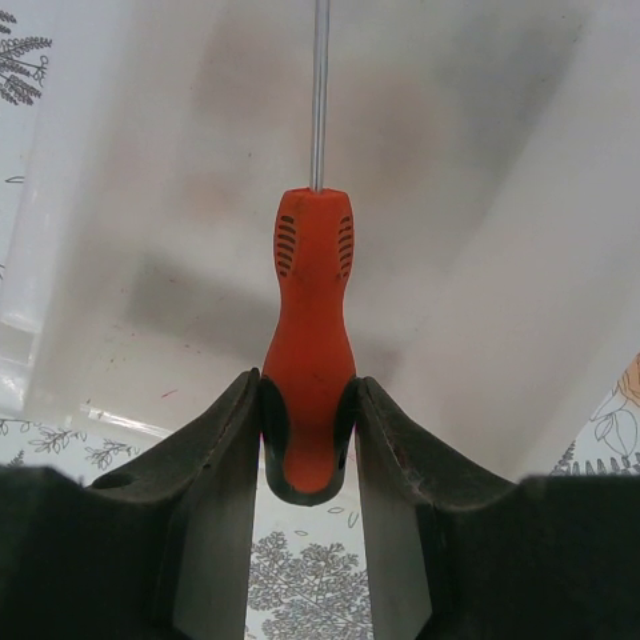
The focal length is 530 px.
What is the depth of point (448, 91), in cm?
15.5
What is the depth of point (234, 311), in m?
0.182
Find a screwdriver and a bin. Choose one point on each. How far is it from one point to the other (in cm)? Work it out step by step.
Screwdriver: at (310, 307), depth ≈ 12.4 cm
Bin: at (126, 267), depth ≈ 17.4 cm
Offset in the image plane ≈ 6.3 cm
Depth offset = 17.4 − 12.4 = 5.0 cm
Distance = √(offset in the image plane² + depth offset²) = √(6.3² + 5.0²) = 8.0 cm
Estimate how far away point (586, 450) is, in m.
0.217
